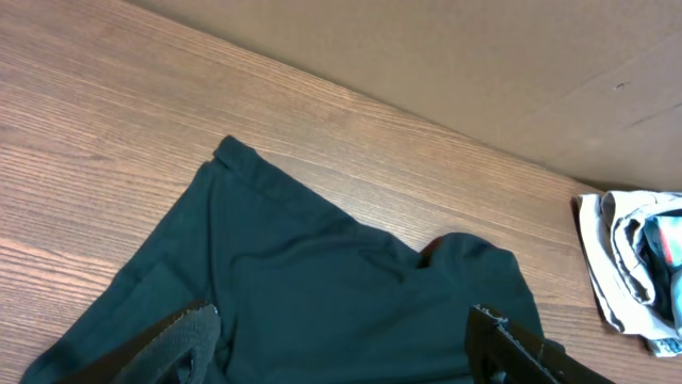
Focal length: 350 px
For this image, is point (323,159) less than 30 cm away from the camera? no
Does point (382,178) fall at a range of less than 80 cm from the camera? yes
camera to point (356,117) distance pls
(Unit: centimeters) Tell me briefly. Point (356,117) sits 58.3 cm from the camera.
